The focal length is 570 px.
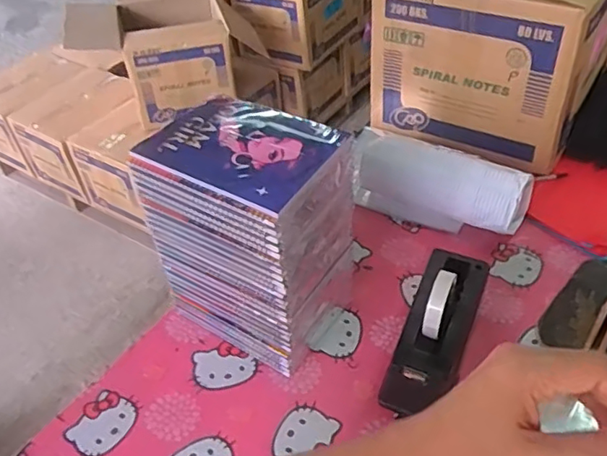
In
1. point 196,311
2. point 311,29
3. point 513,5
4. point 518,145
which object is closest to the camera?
point 196,311

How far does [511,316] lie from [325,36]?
195.5cm

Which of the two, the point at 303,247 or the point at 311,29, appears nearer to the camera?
the point at 303,247

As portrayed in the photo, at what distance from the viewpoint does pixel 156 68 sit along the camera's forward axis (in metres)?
1.993

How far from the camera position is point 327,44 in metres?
2.515

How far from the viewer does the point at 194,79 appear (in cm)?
203.5

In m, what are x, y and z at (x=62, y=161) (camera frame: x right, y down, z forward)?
(-0.951, -0.264, 2.259)

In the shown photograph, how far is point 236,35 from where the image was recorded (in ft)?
8.587

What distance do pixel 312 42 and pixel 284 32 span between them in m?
0.123

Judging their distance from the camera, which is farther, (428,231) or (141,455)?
(428,231)

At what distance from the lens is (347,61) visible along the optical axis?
2747mm

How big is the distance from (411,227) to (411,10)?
359 millimetres

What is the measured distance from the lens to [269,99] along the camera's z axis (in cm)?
244.2

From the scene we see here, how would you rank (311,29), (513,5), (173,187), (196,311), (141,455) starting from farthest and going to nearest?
1. (311,29)
2. (513,5)
3. (196,311)
4. (141,455)
5. (173,187)

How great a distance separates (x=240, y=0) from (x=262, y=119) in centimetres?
198.2

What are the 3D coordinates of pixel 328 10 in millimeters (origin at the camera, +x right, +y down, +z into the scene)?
(105, -915, 2414)

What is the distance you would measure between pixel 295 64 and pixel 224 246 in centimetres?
188.9

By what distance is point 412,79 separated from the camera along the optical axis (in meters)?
1.031

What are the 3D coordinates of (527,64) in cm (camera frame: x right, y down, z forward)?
(34.8, -25.3, 88.9)

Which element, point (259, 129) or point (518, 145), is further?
point (518, 145)

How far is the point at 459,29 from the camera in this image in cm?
92.5

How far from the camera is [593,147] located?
1015 millimetres

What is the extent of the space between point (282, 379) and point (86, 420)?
0.249 metres
